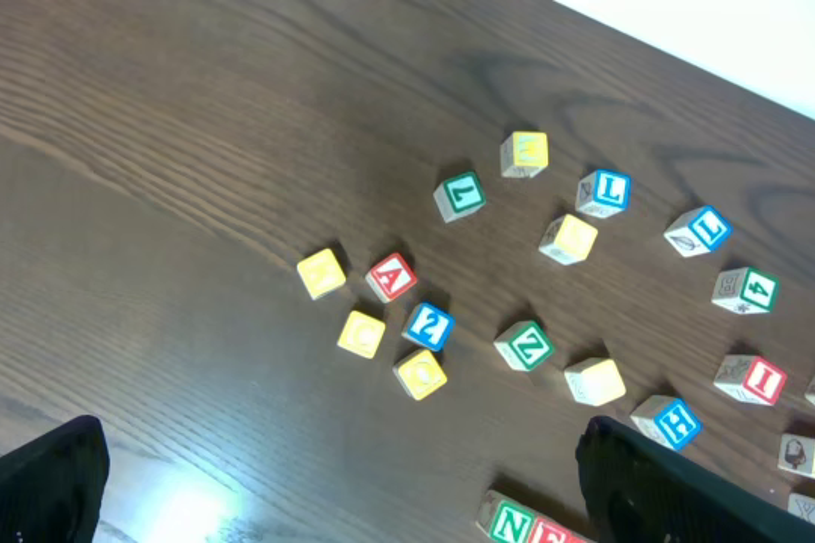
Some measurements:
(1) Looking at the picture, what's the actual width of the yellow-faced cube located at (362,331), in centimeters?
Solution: 3.0 cm
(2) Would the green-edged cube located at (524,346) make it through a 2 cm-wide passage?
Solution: no
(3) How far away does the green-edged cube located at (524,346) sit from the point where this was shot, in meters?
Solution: 0.393 m
